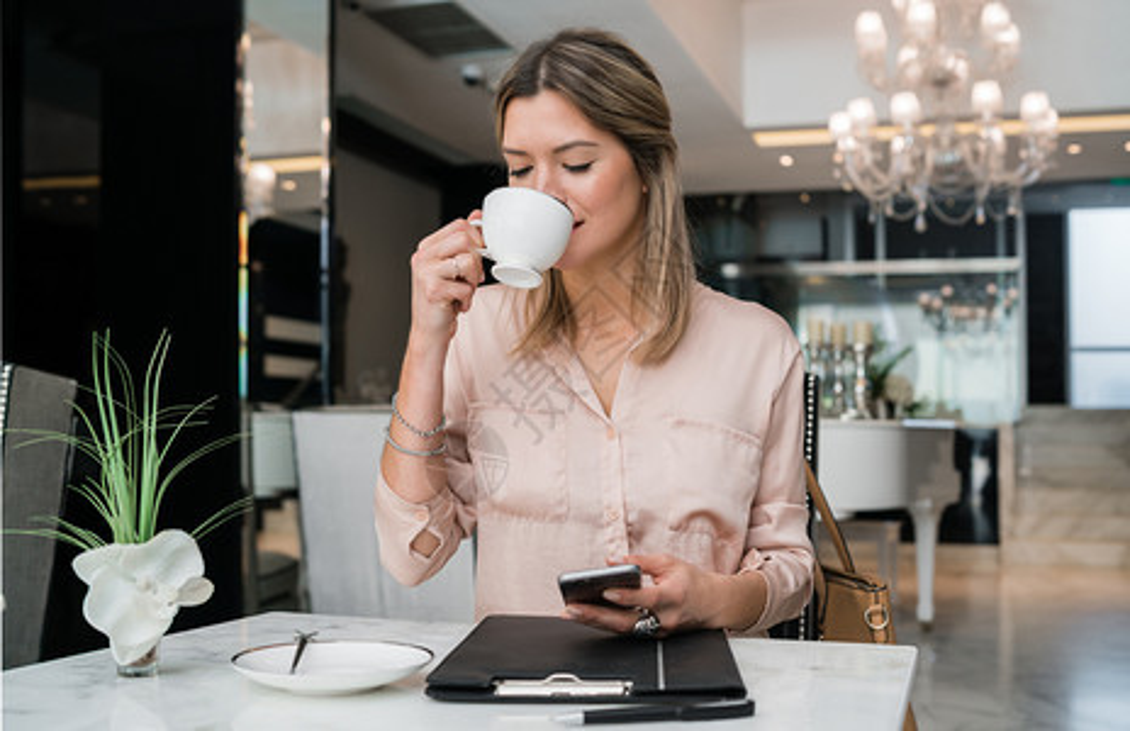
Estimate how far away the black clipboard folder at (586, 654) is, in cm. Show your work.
Opposite edges: (427, 676), (742, 676)
Real span across the line of sight ~ 23.7 cm
Span in pixels = 742 - 427 = 315 px
Focal length ~ 1160 px
Distance = focal length * real span / span in pixels = 1160 * 23.7 / 315 = 87.3 cm
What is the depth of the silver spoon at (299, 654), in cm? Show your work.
Opposite edges: (312, 631), (290, 674)
Real span across the line of sight ~ 3.9 cm
Span in pixels = sqrt((312 - 290)**2 + (674 - 631)**2) = 48 px
Distance = focal length * real span / span in pixels = 1160 * 3.9 / 48 = 94.2 cm
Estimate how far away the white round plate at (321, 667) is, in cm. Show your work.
Opposite edges: (231, 663), (432, 663)
Real span across the line of sight ~ 16.0 cm
Span in pixels = 432 - 231 = 201 px
Distance = focal length * real span / span in pixels = 1160 * 16.0 / 201 = 92.3 cm
